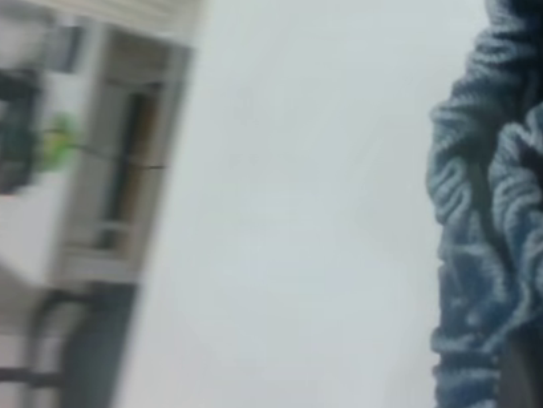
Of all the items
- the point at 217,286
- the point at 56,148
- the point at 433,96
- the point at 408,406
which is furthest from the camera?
the point at 56,148

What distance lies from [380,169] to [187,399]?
0.28 m

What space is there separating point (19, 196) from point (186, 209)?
3.989ft

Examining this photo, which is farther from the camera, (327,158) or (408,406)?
(327,158)

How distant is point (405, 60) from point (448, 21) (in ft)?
0.13

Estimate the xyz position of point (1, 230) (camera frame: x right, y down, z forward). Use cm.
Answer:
(-63.0, 6.1, 192.3)

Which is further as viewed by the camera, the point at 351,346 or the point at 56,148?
the point at 56,148

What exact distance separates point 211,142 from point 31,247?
3.482 ft

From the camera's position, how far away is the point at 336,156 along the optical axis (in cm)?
54.2

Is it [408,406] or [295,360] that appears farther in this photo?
[295,360]

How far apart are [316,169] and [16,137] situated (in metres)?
1.50

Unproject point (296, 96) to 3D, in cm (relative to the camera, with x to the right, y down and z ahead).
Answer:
(1.9, -8.1, 60.1)

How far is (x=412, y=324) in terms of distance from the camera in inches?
17.70

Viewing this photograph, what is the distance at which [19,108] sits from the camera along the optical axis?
1957 mm

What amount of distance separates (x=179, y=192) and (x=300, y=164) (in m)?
0.21

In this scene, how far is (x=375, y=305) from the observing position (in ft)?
1.58

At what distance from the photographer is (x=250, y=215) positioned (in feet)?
2.07

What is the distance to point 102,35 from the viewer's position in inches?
60.52

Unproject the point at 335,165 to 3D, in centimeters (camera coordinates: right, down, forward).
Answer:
(4.3, -2.6, 54.1)

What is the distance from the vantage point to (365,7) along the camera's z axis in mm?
543

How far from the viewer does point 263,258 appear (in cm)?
60.3

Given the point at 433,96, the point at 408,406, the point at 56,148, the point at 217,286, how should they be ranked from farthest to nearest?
the point at 56,148 > the point at 217,286 > the point at 433,96 > the point at 408,406

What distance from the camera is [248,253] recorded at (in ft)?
2.04
